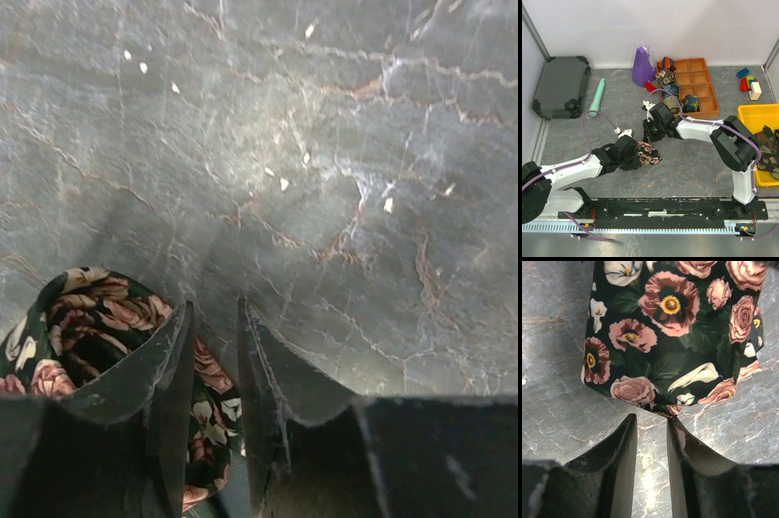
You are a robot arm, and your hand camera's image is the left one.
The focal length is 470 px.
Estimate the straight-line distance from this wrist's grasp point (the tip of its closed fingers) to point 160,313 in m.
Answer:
0.028

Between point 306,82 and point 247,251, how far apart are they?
0.180ft

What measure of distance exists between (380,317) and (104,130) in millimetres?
112

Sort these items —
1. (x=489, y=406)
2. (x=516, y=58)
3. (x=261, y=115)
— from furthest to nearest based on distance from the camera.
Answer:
(x=261, y=115) > (x=516, y=58) > (x=489, y=406)

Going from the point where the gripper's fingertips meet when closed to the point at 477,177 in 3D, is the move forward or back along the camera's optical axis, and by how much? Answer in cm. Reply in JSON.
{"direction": "back", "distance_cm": 2.2}

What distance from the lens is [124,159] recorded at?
0.531 ft

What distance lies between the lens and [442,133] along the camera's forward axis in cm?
12.7

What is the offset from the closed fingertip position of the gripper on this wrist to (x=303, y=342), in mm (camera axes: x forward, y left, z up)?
(7, -29, -10)

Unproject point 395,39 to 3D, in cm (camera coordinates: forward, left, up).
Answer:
(12.5, -3.5, 5.7)

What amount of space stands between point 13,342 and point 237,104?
3.91 inches

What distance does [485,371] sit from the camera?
0.139 m

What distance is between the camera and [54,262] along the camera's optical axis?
18.6 cm

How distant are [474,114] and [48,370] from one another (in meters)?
0.130

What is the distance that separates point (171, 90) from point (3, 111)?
0.077 metres

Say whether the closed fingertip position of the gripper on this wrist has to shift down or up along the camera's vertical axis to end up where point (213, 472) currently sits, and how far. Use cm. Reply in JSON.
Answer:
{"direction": "down", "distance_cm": 5.3}

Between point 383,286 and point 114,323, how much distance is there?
0.294ft

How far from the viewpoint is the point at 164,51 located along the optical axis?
0.147 m

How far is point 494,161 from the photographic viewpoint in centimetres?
12.4

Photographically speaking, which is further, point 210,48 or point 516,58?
point 210,48

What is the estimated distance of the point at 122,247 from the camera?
17.2 cm

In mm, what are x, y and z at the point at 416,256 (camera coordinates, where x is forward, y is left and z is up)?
(137, -45, 1)

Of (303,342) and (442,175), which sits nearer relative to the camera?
(442,175)

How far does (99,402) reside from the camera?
2.84 inches

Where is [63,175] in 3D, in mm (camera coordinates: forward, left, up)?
(173, 75, 32)

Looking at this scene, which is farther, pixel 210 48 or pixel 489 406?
pixel 210 48

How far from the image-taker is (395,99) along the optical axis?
128mm

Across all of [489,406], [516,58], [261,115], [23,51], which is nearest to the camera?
[489,406]
